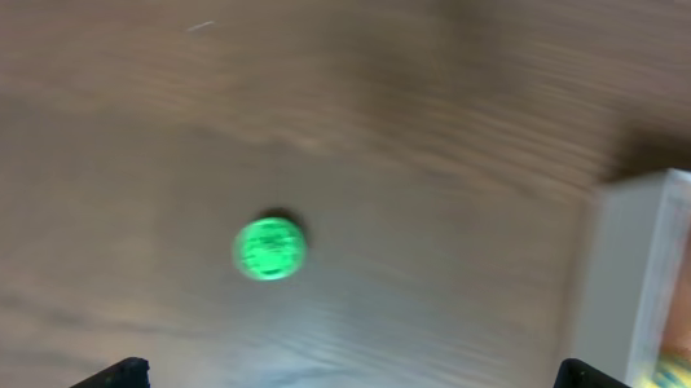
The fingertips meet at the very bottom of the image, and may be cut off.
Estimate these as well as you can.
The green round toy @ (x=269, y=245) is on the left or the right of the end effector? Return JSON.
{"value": "left"}

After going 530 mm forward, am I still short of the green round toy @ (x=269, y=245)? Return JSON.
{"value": false}

